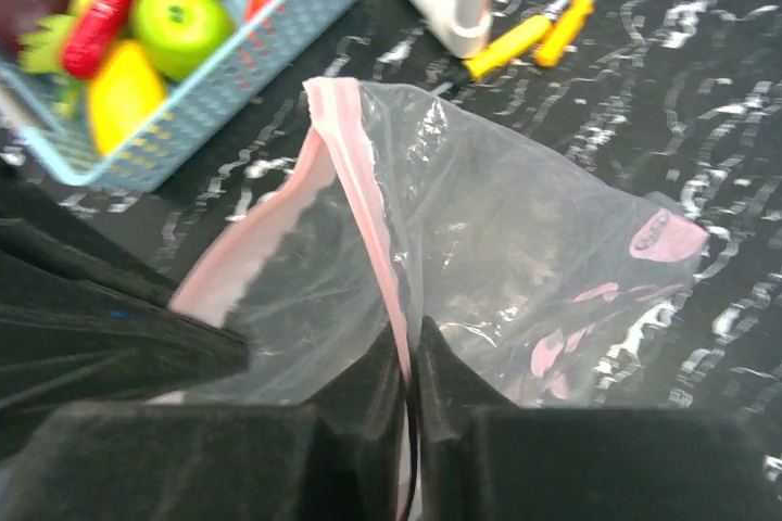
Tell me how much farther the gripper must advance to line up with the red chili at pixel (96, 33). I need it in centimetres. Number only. 29.0
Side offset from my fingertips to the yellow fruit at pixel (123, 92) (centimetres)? left by 23.1
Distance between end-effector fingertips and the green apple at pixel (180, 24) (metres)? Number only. 0.343
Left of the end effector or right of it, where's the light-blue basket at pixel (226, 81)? left
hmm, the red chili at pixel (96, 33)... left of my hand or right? left
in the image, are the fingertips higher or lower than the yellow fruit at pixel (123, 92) lower
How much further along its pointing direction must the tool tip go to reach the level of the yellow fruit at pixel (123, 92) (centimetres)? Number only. 27.1
